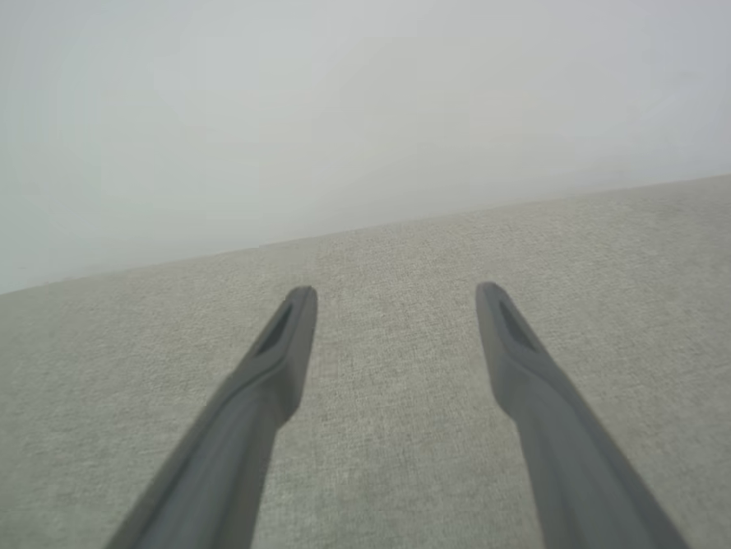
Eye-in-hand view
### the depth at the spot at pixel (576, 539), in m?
0.052

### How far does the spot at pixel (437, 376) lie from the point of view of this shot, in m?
0.203

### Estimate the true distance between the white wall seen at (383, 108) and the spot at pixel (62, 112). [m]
0.383

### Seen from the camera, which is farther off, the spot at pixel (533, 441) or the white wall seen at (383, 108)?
white wall seen at (383, 108)

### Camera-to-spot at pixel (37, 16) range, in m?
0.450

